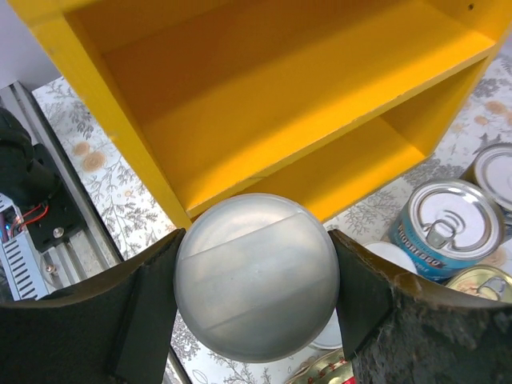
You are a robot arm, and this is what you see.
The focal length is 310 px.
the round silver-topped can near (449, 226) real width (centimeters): 9.1
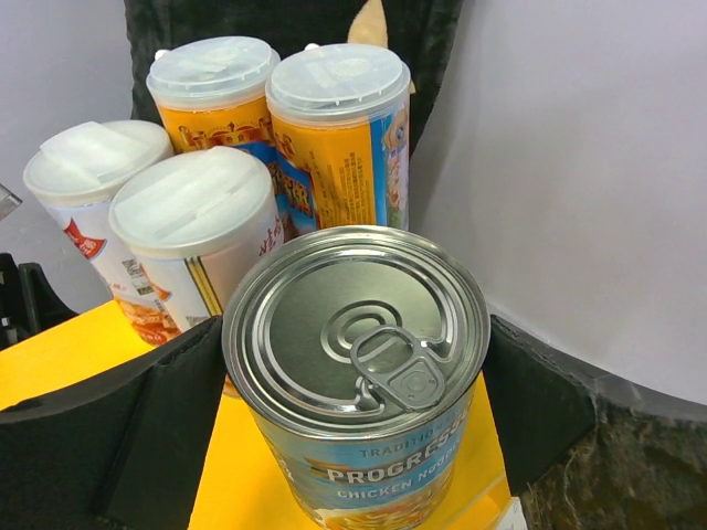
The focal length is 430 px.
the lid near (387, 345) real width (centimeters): 7.4
